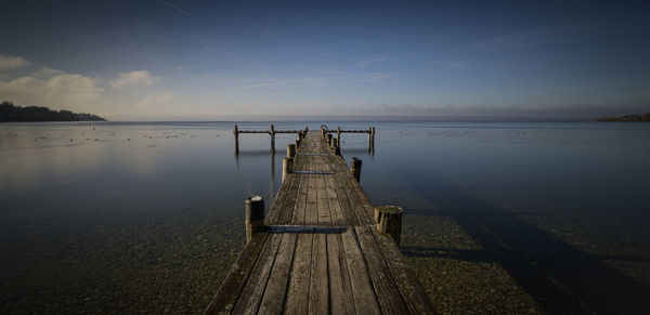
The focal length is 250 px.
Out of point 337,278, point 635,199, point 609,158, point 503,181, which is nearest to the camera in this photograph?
point 337,278

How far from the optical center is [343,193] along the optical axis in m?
7.72

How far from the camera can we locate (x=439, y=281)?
626cm

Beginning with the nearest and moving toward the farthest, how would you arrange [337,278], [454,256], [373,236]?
[337,278] < [373,236] < [454,256]

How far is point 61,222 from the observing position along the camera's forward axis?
9.59m

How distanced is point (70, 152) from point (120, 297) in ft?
107

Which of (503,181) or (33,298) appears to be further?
(503,181)

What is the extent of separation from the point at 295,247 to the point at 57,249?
8263 mm

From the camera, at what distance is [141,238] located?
27.1 feet

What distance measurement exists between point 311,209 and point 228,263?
2.86 m

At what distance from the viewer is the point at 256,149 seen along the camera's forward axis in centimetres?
3397

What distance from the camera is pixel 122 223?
9.48 metres

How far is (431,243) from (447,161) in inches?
749

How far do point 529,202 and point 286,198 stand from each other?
12.5 metres

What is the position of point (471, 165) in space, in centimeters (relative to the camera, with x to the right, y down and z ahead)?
(1342, 69, 2298)

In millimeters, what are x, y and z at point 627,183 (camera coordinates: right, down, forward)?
(19661, 1688, 16328)

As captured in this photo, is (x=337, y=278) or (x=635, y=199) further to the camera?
(x=635, y=199)

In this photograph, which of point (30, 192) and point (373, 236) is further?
point (30, 192)

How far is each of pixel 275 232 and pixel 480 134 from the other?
7314 cm

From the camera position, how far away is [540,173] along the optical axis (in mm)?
18953

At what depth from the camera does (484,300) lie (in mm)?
5691

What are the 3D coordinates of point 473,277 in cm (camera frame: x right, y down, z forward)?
(382, 309, 645)

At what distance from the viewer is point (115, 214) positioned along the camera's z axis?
10375mm
